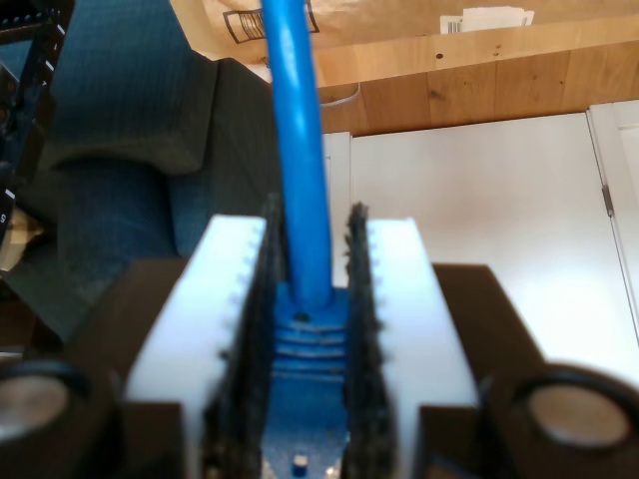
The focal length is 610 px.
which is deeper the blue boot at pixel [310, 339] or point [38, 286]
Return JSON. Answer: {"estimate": "point [38, 286]"}
